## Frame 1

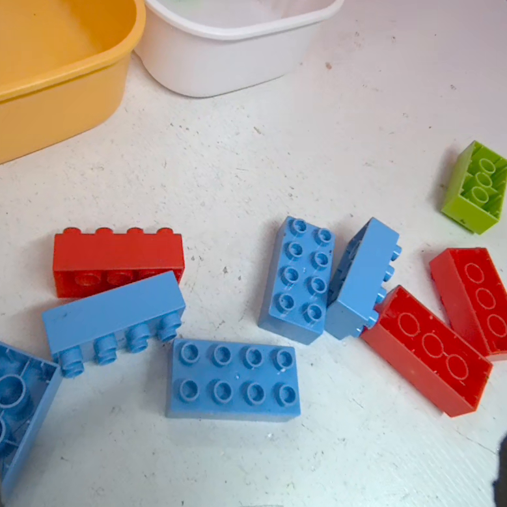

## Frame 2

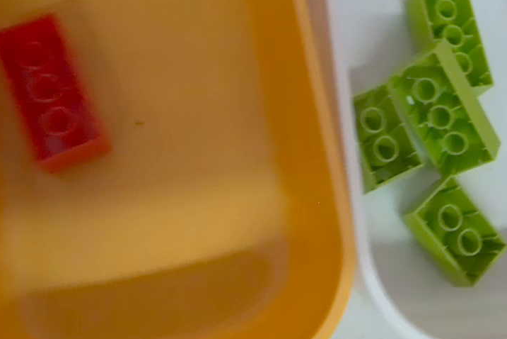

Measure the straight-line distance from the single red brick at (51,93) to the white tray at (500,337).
Roughly 22.8 centimeters.
